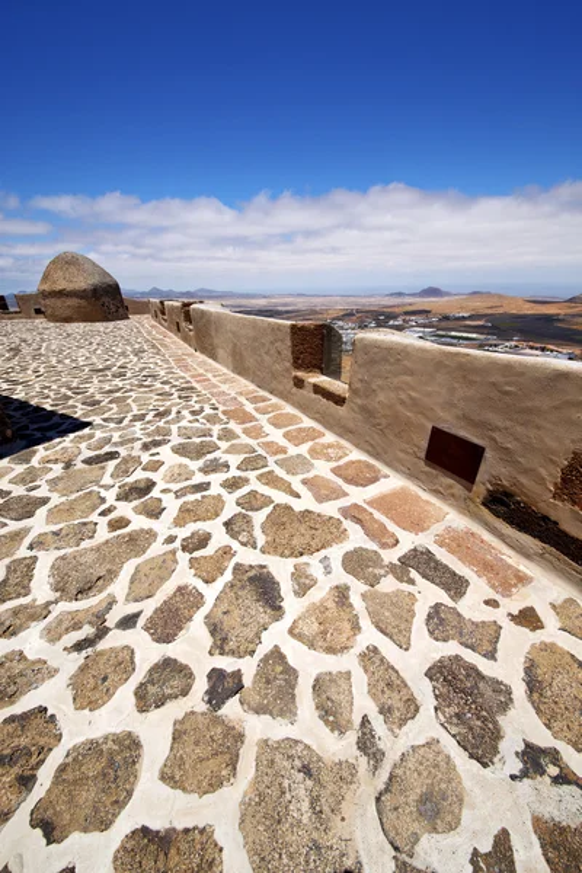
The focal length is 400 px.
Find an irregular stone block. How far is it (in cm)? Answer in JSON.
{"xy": [421, 796], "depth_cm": 93.4}
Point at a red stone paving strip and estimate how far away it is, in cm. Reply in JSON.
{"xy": [483, 560], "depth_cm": 121.7}
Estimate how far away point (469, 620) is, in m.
1.110
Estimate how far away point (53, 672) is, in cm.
105.0
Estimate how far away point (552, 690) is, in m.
1.023
